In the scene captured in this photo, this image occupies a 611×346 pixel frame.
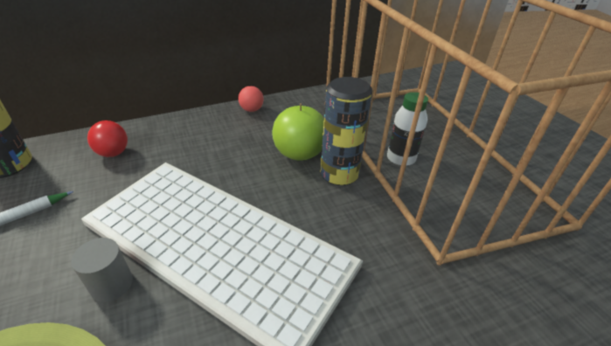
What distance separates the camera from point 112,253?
335 millimetres

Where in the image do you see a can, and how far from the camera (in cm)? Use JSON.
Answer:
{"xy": [344, 128], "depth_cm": 43.2}

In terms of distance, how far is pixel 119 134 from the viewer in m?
0.506

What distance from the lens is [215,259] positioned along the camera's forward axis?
1.219 ft

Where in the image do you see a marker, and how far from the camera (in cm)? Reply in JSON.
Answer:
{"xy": [22, 211], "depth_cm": 42.3}

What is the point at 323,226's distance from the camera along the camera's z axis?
435mm

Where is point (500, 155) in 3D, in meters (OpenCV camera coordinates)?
(0.288, -0.026, 0.557)

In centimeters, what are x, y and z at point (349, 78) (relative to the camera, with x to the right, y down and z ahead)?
(5.1, -11.2, 44.0)

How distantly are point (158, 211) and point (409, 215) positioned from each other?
29.8 centimetres

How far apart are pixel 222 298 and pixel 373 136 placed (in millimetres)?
356

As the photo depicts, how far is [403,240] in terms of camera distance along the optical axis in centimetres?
42.2

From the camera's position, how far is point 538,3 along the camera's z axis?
0.442 meters

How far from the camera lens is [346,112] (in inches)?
16.46

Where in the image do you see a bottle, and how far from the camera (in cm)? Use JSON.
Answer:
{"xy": [404, 129], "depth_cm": 49.7}

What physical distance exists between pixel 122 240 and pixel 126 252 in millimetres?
13

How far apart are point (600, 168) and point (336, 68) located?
0.699m

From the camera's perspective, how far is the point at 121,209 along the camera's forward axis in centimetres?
42.3
